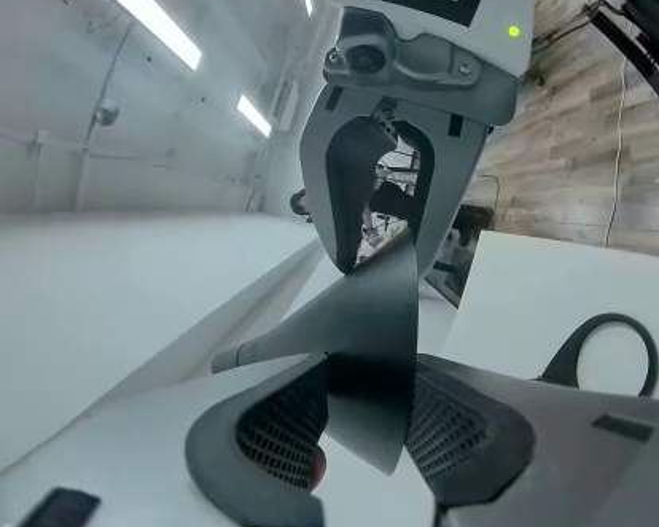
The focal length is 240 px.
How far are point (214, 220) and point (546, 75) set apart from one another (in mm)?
3158

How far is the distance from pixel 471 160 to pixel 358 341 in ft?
0.33

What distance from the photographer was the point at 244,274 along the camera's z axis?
3.699 ft

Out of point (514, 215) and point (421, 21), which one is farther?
point (514, 215)

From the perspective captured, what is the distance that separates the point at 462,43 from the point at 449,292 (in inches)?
86.61

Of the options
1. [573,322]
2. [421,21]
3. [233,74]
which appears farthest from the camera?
[233,74]

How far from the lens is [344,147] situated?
13.2cm

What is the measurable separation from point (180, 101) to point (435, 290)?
3.45m

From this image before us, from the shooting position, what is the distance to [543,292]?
1.089 ft

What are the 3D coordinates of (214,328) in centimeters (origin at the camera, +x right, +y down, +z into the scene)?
(-38.5, 22.1, 77.2)

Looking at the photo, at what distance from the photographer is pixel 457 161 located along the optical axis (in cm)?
9.9

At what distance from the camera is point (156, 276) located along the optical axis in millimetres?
838

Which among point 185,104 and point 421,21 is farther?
point 185,104

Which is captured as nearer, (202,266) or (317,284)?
(202,266)

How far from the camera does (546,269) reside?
13.04 inches

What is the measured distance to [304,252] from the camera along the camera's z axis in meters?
2.25

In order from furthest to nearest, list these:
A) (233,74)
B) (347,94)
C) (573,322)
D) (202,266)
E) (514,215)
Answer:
(233,74), (514,215), (202,266), (573,322), (347,94)

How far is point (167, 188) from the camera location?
2253 mm

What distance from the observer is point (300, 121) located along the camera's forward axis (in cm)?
447.1

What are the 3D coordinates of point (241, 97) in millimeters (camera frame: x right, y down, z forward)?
(-1180, -2065, 2583)

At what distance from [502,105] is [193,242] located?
163.1cm

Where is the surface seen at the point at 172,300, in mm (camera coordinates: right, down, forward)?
(-505, 125, 719)

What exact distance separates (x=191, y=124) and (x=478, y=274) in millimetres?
3326
